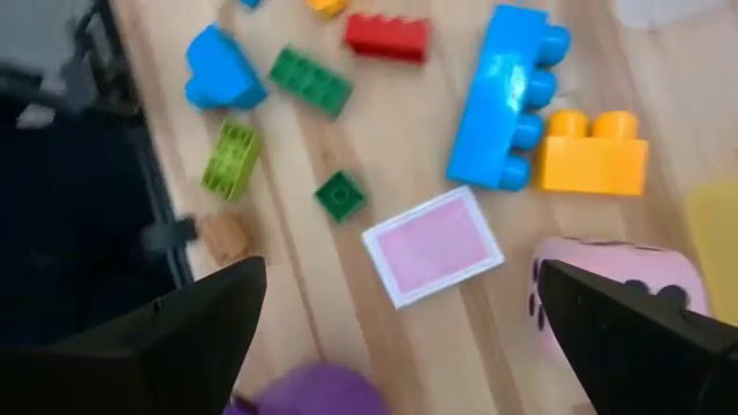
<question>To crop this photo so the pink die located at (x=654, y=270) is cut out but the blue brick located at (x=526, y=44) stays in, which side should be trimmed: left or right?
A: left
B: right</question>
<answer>B: right</answer>
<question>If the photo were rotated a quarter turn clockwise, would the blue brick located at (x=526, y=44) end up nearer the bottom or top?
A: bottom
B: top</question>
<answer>A: bottom</answer>
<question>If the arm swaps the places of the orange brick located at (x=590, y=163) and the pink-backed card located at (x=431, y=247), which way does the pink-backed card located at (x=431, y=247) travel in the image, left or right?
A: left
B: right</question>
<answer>B: right</answer>
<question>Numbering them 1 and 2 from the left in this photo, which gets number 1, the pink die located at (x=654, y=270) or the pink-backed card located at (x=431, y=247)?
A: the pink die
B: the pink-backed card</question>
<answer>B: the pink-backed card</answer>
